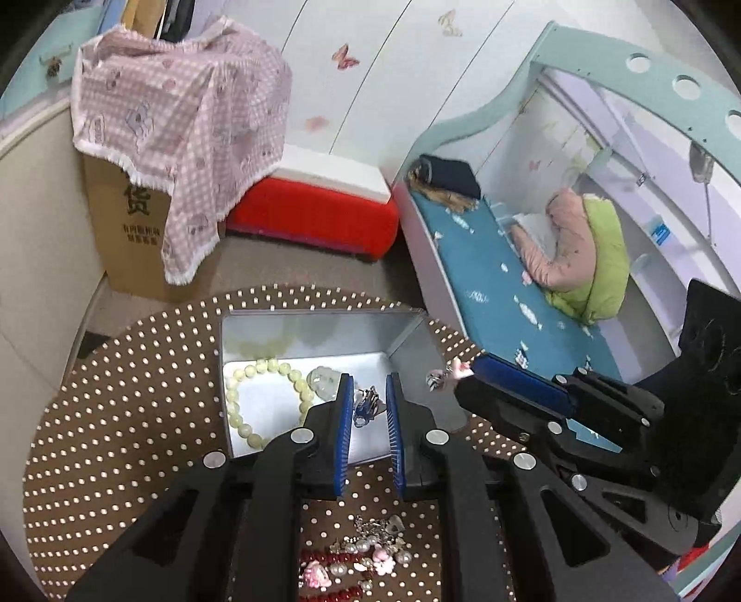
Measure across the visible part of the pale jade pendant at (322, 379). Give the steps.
Actual size ≈ 2.5 cm
Endpoints: (318, 397), (326, 366)
Size in the image = √((326 − 318)² + (397 − 366)²) = 32 px
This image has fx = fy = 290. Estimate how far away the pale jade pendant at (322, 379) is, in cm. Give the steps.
Distance = focal length × actual size / size in the image = 290 × 2.5 / 32 = 22.7 cm
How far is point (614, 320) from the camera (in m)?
1.249
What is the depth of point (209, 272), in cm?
101.2
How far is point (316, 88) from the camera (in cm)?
99.0
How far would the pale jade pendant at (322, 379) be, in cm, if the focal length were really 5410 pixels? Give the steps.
Distance = focal length × actual size / size in the image = 5410 × 2.5 / 32 = 422.7 cm
